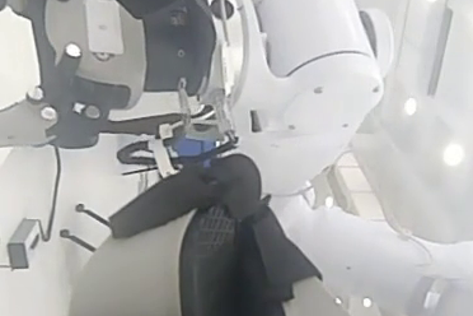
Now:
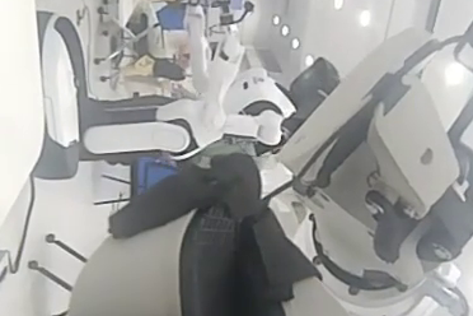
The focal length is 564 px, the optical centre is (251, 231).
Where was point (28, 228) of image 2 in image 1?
[57, 198]
